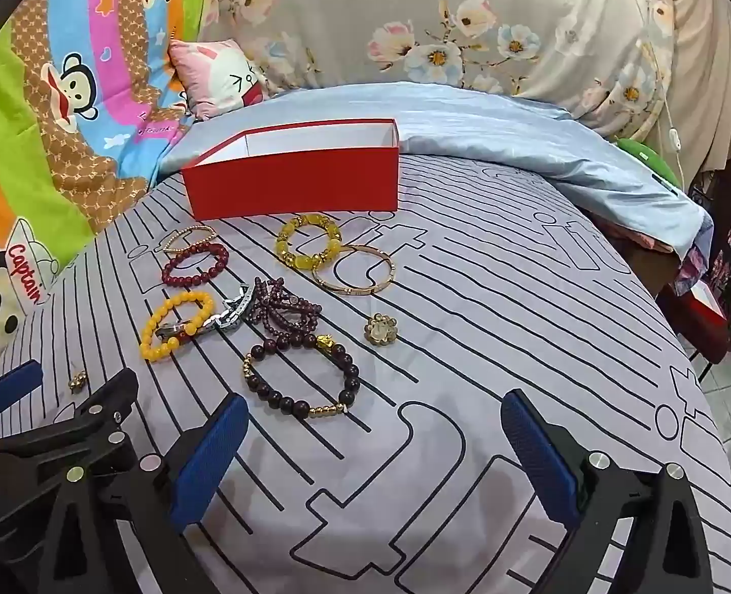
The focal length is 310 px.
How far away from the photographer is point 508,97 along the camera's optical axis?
0.951m

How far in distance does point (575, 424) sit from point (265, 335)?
18.7 cm

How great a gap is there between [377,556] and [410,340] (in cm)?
11.8

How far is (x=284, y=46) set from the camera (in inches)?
35.33

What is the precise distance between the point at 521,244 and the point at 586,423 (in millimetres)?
171

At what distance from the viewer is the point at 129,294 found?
0.729 ft

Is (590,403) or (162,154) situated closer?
(590,403)

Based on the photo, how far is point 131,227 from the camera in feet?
1.067

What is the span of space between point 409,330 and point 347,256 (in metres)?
0.089

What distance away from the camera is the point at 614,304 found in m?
0.191

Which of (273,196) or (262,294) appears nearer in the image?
(262,294)

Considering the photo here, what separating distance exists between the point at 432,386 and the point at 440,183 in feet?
0.910

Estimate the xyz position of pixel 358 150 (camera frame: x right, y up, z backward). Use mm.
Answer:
(-7, 132, -262)

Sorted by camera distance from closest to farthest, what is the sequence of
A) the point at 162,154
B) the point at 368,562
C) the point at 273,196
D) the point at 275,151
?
1. the point at 368,562
2. the point at 273,196
3. the point at 275,151
4. the point at 162,154

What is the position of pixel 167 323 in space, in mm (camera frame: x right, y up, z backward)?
(-132, -17, -179)

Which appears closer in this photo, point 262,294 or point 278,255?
point 262,294

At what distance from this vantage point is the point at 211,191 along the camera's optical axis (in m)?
0.292

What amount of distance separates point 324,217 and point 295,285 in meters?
0.088

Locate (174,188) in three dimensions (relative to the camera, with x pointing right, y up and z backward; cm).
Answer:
(-30.9, 17.8, -42.0)

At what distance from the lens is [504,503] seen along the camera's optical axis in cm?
10.4

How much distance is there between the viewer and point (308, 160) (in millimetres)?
270

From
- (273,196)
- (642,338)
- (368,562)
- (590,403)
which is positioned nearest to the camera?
(368,562)

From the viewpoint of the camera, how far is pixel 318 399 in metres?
0.152
